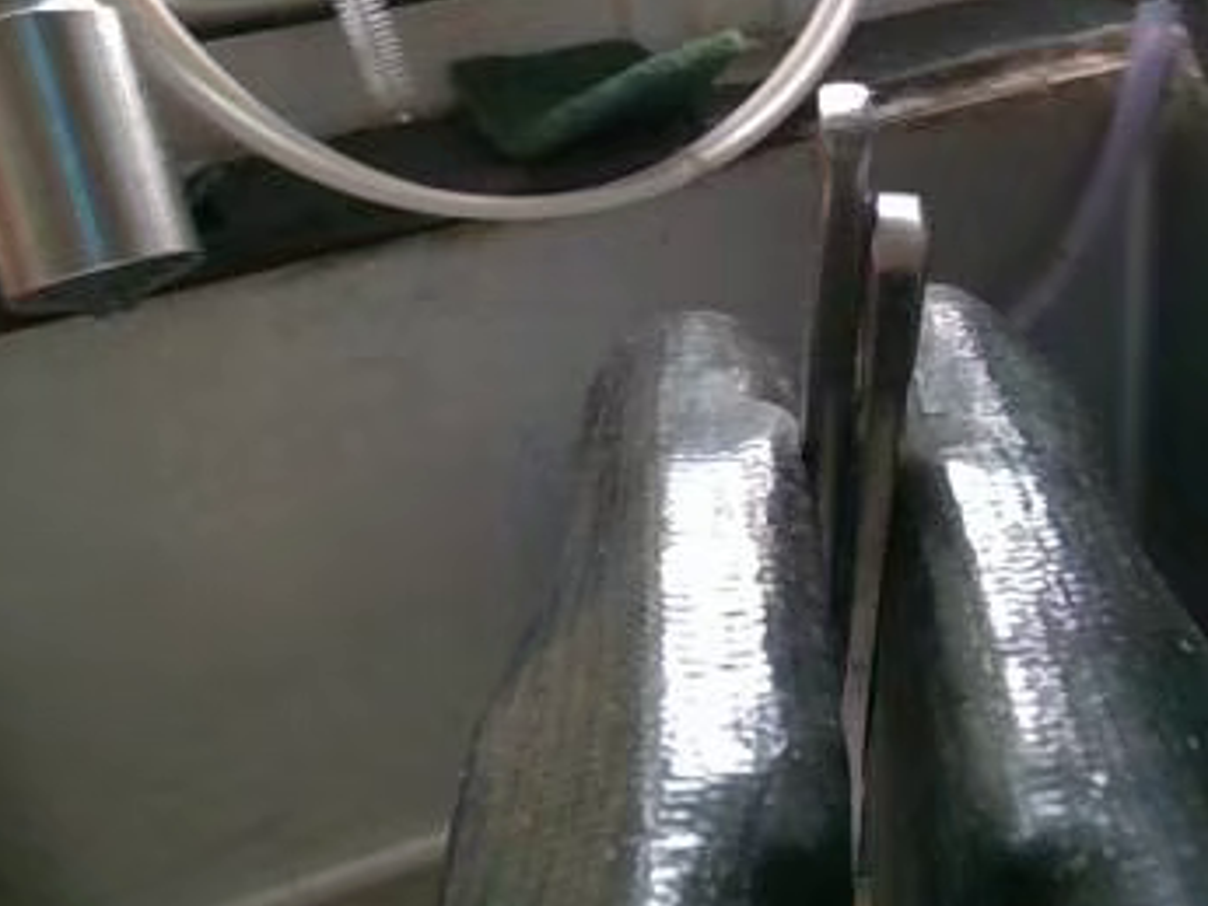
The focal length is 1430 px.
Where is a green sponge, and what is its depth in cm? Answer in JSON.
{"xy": [537, 106], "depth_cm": 39.3}
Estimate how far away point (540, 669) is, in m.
0.068
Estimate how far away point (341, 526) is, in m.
0.396
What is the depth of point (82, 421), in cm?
36.0
